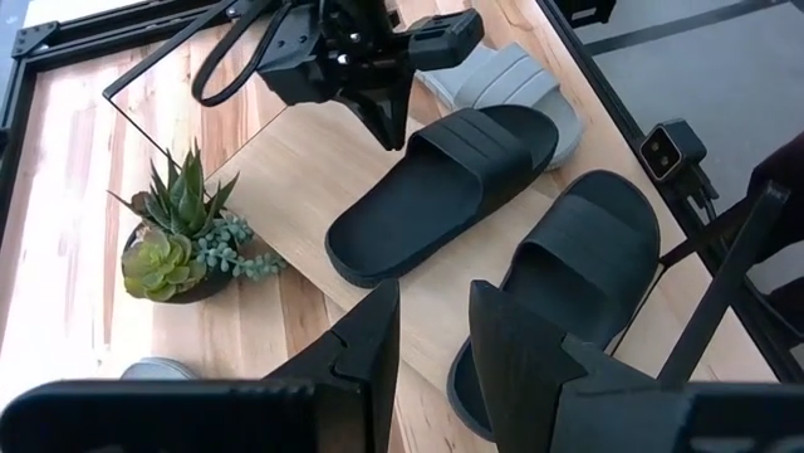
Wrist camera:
Question: how should the end effector move to reach the shelved grey slide at (x=500, y=76), relative to itself
Answer: 0.090m to the right, 0.062m up, 0.365m forward

Question: Sideways adjustment for the small potted succulent at (x=182, y=259)?
Answer: 0.209m to the left

Question: How far in the gripper's pointing direction does the small potted succulent at (x=182, y=259) lie beyond the fingertips?
Answer: around 0.233m

